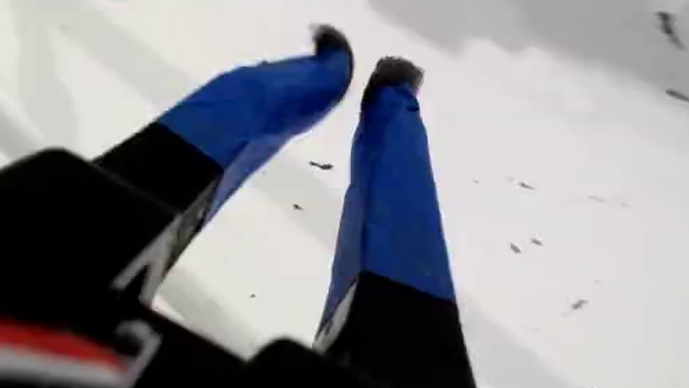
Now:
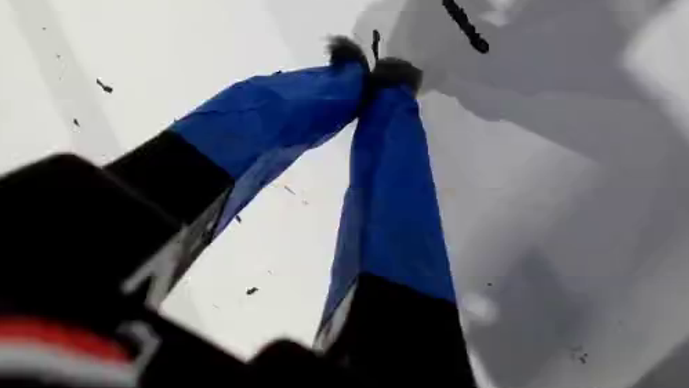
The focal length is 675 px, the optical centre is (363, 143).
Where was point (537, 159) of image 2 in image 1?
out of view
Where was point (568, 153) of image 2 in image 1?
out of view
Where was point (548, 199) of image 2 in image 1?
out of view
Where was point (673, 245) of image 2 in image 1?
out of view
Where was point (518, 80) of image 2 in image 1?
out of view
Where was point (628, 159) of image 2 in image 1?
out of view
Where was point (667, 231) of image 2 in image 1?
out of view
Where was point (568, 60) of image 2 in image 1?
out of view
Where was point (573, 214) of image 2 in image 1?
out of view
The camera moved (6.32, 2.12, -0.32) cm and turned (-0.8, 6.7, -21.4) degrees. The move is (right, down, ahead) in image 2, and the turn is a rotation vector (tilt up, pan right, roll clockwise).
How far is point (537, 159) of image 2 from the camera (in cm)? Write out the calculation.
Match in image 1: out of view, so can't triangulate
Depth ~ 16.9 cm
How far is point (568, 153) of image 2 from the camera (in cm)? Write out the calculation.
Match in image 1: out of view, so can't triangulate
Depth ~ 16.4 cm
